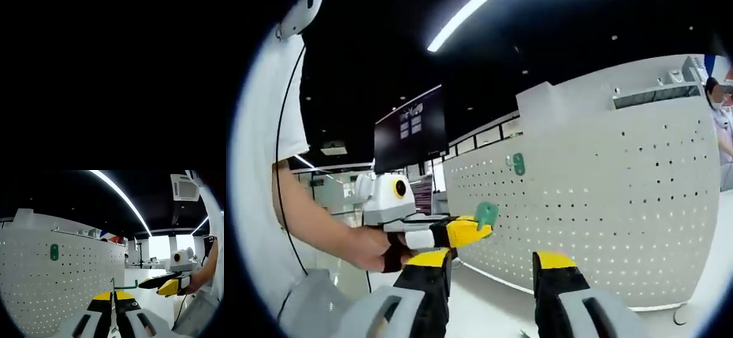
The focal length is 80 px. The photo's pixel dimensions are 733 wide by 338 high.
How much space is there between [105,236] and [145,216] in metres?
2.276

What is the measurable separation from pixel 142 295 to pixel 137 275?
2.385 feet

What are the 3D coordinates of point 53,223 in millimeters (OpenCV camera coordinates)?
(-2041, -1099, 1908)

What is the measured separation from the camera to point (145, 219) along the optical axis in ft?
10.536

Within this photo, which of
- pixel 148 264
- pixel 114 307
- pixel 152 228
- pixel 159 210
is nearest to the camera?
pixel 114 307

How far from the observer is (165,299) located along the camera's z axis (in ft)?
1.216

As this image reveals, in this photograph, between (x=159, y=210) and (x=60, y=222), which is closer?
(x=60, y=222)

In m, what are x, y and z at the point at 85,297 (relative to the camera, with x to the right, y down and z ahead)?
(-0.099, 0.159, 0.232)

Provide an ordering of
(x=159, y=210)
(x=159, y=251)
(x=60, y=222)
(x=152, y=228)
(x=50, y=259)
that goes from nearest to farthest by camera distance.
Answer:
(x=50, y=259), (x=60, y=222), (x=159, y=210), (x=152, y=228), (x=159, y=251)

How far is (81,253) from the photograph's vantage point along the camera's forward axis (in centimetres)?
23.9

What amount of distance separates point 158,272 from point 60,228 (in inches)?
125.45

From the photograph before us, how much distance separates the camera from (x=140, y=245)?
7.033 ft

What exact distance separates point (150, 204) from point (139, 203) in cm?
44.3

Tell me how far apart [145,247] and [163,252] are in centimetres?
144.0

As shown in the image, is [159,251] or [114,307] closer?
[114,307]

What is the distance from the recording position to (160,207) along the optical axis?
212.2 cm

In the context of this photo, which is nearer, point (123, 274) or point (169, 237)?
point (123, 274)

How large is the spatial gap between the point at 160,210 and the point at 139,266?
2534 mm

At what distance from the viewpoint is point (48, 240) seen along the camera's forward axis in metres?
0.148

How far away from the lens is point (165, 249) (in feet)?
14.148

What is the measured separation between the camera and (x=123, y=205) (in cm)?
230.4

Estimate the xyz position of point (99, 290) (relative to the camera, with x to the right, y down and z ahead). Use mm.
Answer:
(-53, 152, 294)

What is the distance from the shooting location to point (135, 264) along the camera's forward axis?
2.078 meters
